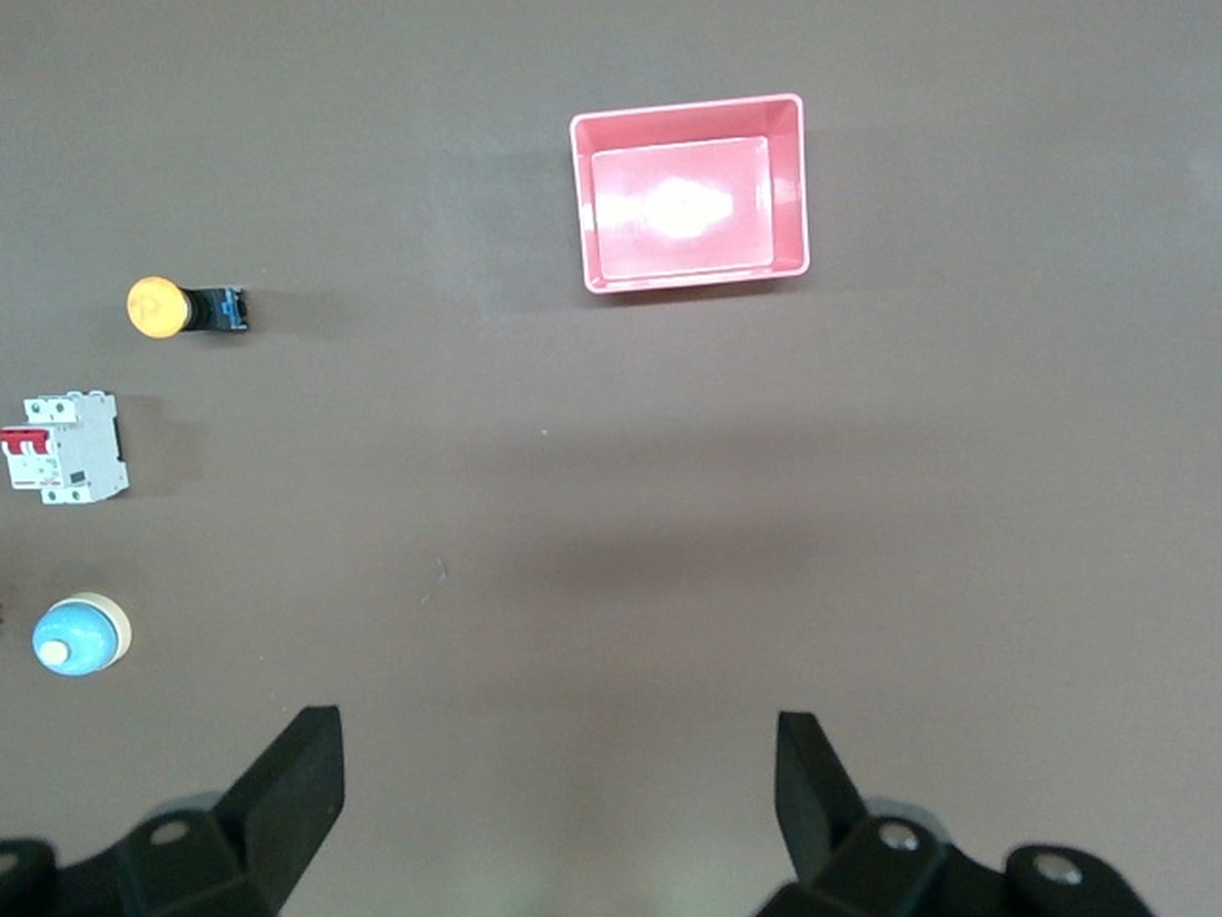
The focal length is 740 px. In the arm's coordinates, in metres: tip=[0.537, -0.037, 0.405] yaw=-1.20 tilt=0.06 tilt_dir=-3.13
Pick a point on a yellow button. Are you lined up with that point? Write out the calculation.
Yellow button: at (159, 310)
Going straight down, the gripper lands at: (608, 446)
Gap right in the image: about -0.287 m
Gap up in the image: about 0.104 m
Image right, in the arm's axes = (cos(yaw), sin(yaw)) = (cos(-1.20), sin(-1.20)) = (0.362, -0.932)
Image up, in the arm's axes = (-sin(yaw), cos(yaw)) = (0.932, 0.362)
Move = gap right * image right + gap up * image up = -0.287 * (0.362, -0.932) + 0.104 * (0.932, 0.362) = (-0.007, 0.305) m
Goal = tip + move = (0.537, -0.037) + (-0.007, 0.305) = (0.530, 0.268) m
Length of the move = sqrt((-0.007)^2 + 0.305^2) = 0.305 m
Lined up (within 0.02 m)? 0.305 >= 0.02, so no
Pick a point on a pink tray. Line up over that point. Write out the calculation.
Pink tray: at (690, 190)
Going straight down, the gripper lands at: (608, 446)
Gap right in the image: about 0.061 m
Gap up in the image: about 0.184 m
Image right, in the arm's axes = (cos(yaw), sin(yaw)) = (cos(-1.20), sin(-1.20)) = (0.362, -0.932)
Image up, in the arm's axes = (-sin(yaw), cos(yaw)) = (0.932, 0.362)
Move = gap right * image right + gap up * image up = 0.061 * (0.362, -0.932) + 0.184 * (0.932, 0.362) = (0.194, 0.010) m
Goal = tip + move = (0.537, -0.037) + (0.194, 0.010) = (0.731, -0.027) m
Length of the move = sqrt(0.194^2 + 0.010^2) = 0.194 m
Already lined up (within 0.02 m)? 0.194 >= 0.02, so no
